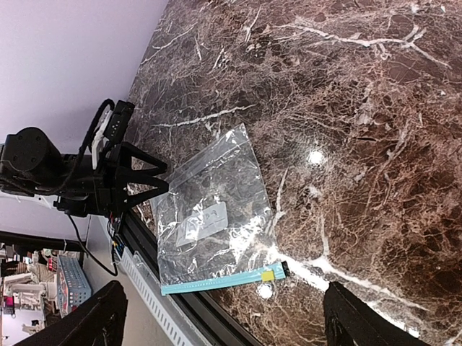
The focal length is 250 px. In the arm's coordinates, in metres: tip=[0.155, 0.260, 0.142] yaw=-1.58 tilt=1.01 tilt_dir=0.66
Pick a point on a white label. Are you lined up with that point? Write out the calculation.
White label: at (209, 221)
Spot straight below the gripper: (338, 265)
Gap right in the image ≈ -0.162 m
Gap up in the image ≈ 0.052 m
Image right, in the arm's axes = (cos(yaw), sin(yaw)) = (cos(-1.58), sin(-1.58)) = (-0.009, -1.000)
Image up, in the arm's axes = (-sin(yaw), cos(yaw)) = (1.000, -0.009)
Move = gap right × image right + gap up × image up = -0.162 × (-0.009, -1.000) + 0.052 × (1.000, -0.009) = (0.053, 0.162) m
Target = tip + move = (0.155, 0.260) + (0.053, 0.162) = (0.208, 0.422) m
Length of the move = √(0.053² + 0.162²) = 0.170 m
Lined up (within 0.02 m)? 0.170 ≥ 0.02, so no
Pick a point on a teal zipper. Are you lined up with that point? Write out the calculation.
Teal zipper: at (254, 275)
Spot straight below the gripper: (338, 265)
Gap right in the image ≈ -0.092 m
Gap up in the image ≈ -0.011 m
Image right, in the arm's axes = (cos(yaw), sin(yaw)) = (cos(-1.58), sin(-1.58)) = (-0.009, -1.000)
Image up, in the arm's axes = (-sin(yaw), cos(yaw)) = (1.000, -0.009)
Move = gap right × image right + gap up × image up = -0.092 × (-0.009, -1.000) + (-0.011) × (1.000, -0.009) = (-0.010, 0.092) m
Target = tip + move = (0.155, 0.260) + (-0.010, 0.092) = (0.145, 0.352) m
Length of the move = √((-0.010)² + 0.092²) = 0.093 m
Lined up (within 0.02 m)? 0.093 ≥ 0.02, so no
